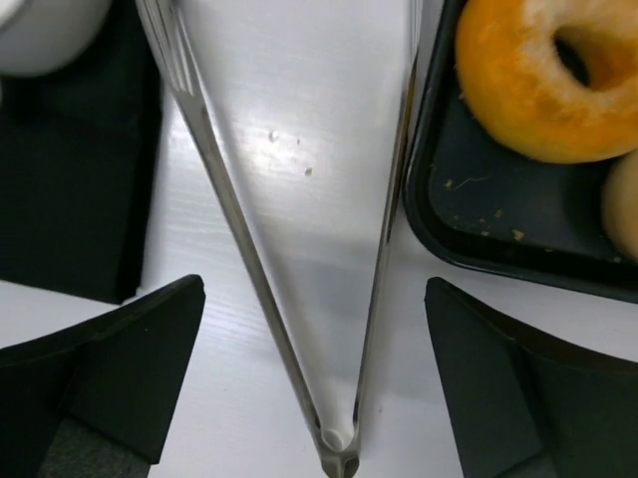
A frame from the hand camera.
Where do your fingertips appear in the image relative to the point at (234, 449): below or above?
Above
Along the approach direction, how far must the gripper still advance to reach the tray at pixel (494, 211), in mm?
61 mm
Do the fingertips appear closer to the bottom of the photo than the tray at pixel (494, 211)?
Yes
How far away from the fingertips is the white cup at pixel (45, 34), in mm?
156 mm
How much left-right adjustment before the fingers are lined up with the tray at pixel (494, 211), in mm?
Right: 93 mm
